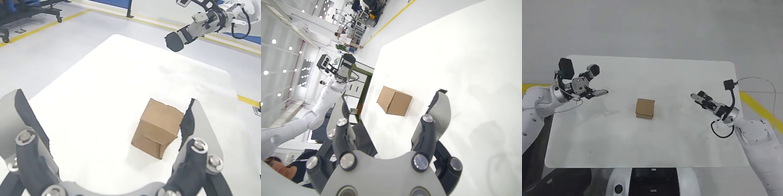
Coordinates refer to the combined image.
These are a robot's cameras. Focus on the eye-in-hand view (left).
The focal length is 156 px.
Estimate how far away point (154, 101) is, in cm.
34.9
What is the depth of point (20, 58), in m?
1.598
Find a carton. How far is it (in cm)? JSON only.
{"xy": [158, 127], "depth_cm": 28.9}
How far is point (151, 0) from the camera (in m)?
2.834
